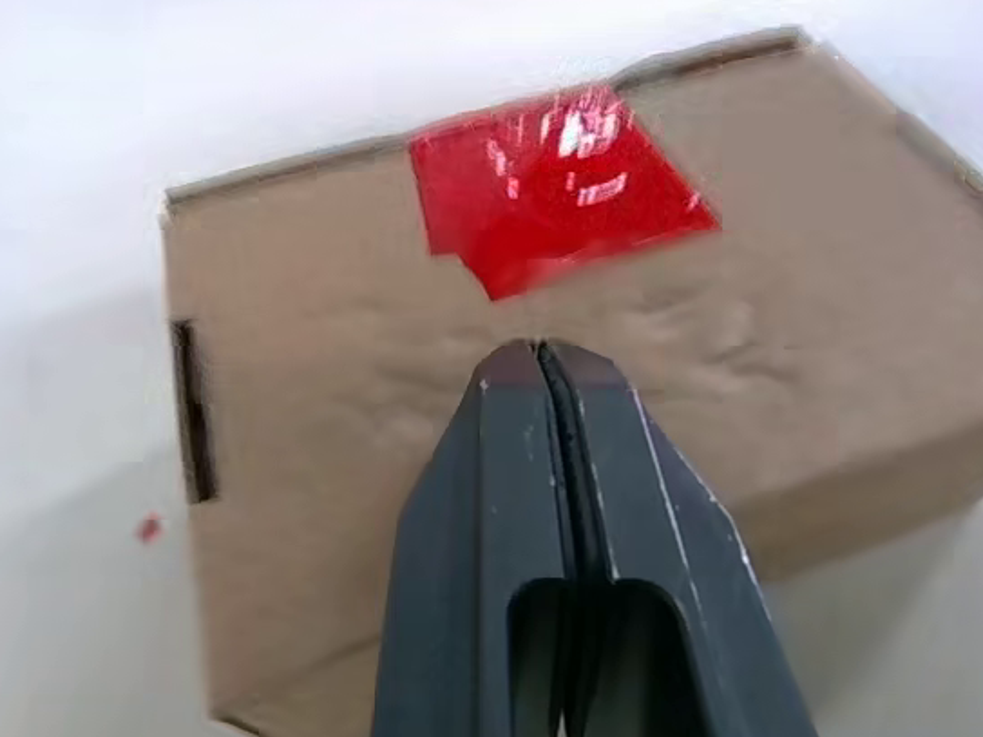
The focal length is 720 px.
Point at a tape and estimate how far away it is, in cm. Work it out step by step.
Location: (554, 196)
Endpoints: (426, 226), (660, 148)
Size in the image = √((660 − 426)² + (226 − 148)²) = 247 px
True size ≈ 4.7 cm
Distance = focal length × true size ÷ size in the image = 720 × 4.7 ÷ 247 = 13.7 cm
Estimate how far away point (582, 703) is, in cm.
6.5
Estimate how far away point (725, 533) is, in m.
0.062
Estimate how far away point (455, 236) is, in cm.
12.3
